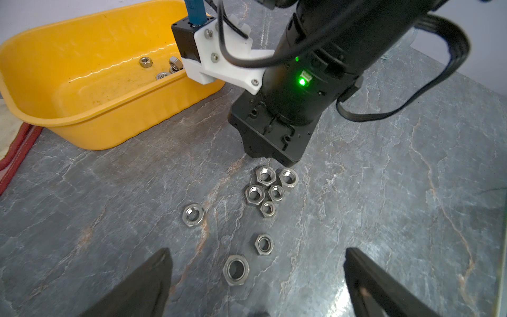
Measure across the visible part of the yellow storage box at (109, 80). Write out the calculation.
Physical size ≈ 16.7 cm
Endpoints: (77, 18), (136, 134)
Size in the image = √((136 − 77)² + (134 − 18)²) = 130 px
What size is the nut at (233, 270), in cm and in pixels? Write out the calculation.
Physical size ≈ 2.6 cm
Endpoints: (222, 271), (249, 269)
Size in the image = √((249 − 222)² + (271 − 269)²) = 27 px
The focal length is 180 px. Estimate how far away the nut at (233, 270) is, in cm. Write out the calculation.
Distance from the camera = focal length × physical size / size in the image = 180 × 2.6 / 27 = 17.3 cm
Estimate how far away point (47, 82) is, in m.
0.234
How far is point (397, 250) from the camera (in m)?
0.202
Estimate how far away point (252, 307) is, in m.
0.164
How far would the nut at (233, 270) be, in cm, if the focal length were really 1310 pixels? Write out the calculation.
Distance from the camera = focal length × physical size / size in the image = 1310 × 2.6 / 27 = 126.1 cm
